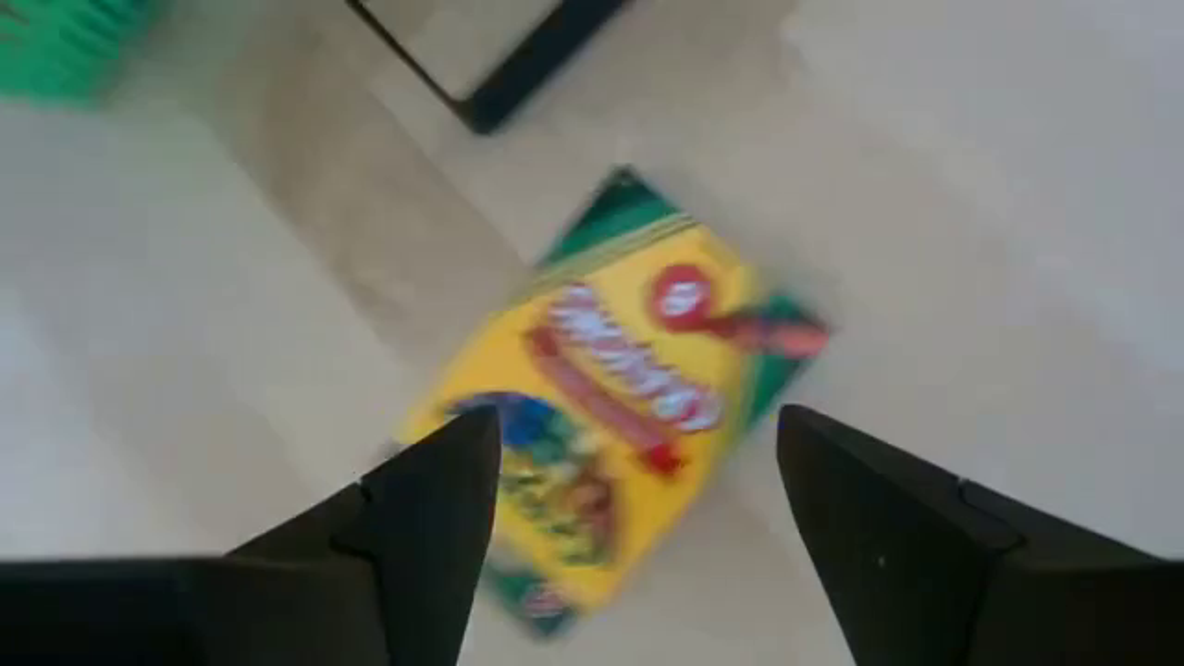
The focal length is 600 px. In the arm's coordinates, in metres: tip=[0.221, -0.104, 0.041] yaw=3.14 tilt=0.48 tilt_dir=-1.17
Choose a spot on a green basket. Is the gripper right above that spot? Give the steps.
Green basket: at (63, 36)
Going straight down, the gripper lands at: (666, 416)
Error right in the picture ~ -0.181 m
Error up in the picture ~ 0.114 m
Picture right, in the arm's axes = (cos(yaw), sin(yaw)) = (cos(3.14), sin(3.14)) = (-1.000, 0.002)
Picture up, in the arm's axes = (-sin(yaw), cos(yaw)) = (-0.002, -1.000)
Move = error right * picture right + error up * picture up = -0.181 * (-1.000, 0.002) + 0.114 * (-0.002, -1.000) = (0.181, -0.114) m
Target = tip + move = (0.221, -0.104) + (0.181, -0.114) = (0.402, -0.218) m
Length of the move = sqrt(0.181**2 + (-0.114)**2) = 0.214 m
Lined up (within 0.02 m)? 0.214 >= 0.02, so no
